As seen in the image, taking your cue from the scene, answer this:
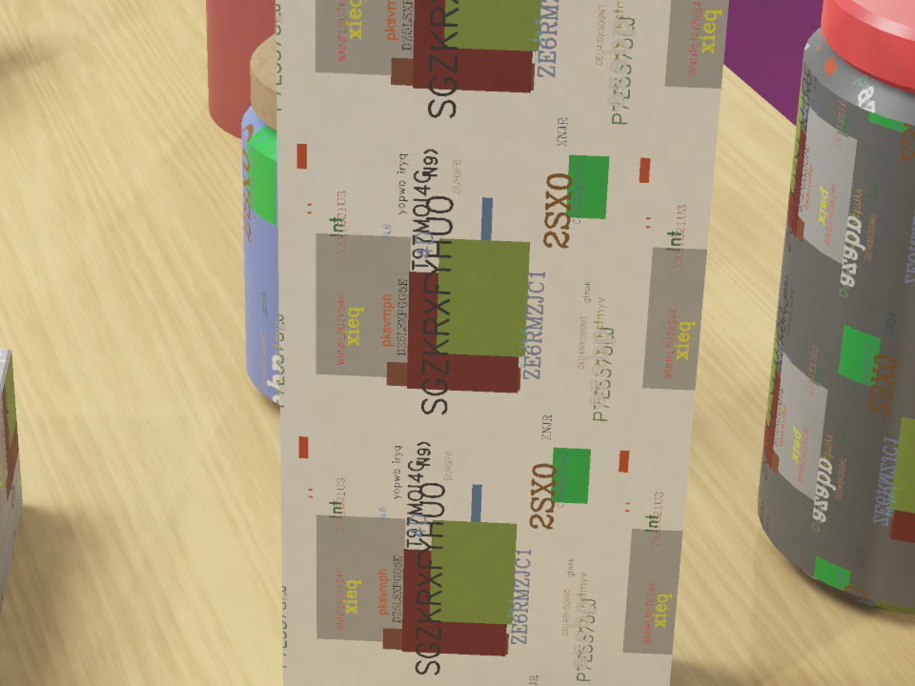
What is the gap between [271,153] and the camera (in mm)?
634

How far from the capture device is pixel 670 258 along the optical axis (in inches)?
19.37

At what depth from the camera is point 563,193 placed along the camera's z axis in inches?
19.12

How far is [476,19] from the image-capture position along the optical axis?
0.468 metres

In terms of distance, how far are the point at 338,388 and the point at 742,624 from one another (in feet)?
0.461

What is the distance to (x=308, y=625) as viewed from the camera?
0.540 m

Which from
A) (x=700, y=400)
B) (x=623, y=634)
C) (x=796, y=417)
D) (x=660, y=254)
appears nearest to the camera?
(x=660, y=254)

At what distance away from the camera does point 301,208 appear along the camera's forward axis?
49.0 centimetres

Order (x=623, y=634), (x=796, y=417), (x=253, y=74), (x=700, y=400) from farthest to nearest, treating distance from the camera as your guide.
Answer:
(x=700, y=400)
(x=253, y=74)
(x=796, y=417)
(x=623, y=634)

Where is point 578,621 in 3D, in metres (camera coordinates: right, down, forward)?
(0.027, 0.062, 0.537)

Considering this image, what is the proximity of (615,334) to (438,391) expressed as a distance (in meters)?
0.039

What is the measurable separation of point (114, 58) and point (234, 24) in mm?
94

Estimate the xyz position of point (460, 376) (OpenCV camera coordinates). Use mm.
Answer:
(1, 7, 507)

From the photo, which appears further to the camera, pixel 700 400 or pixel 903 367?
pixel 700 400

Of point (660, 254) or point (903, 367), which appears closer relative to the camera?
point (660, 254)

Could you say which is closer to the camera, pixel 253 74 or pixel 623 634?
pixel 623 634

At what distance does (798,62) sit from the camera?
9.567 ft

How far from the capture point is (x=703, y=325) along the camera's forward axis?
2.387 feet

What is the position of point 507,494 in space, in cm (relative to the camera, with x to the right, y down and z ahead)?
(1.1, 3.3, 52.1)

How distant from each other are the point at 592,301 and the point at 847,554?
13.2 centimetres

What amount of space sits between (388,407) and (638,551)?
0.211 feet

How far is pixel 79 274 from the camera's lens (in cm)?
74.5

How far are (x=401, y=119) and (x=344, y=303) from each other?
0.043 m
